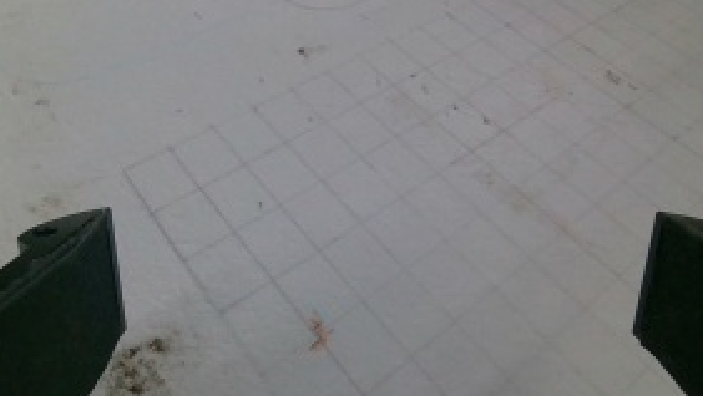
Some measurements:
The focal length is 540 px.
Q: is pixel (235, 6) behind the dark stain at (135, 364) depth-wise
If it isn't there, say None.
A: yes
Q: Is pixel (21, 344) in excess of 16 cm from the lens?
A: no
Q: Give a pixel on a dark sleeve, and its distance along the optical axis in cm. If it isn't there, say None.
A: None
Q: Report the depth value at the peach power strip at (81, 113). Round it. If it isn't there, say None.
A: None
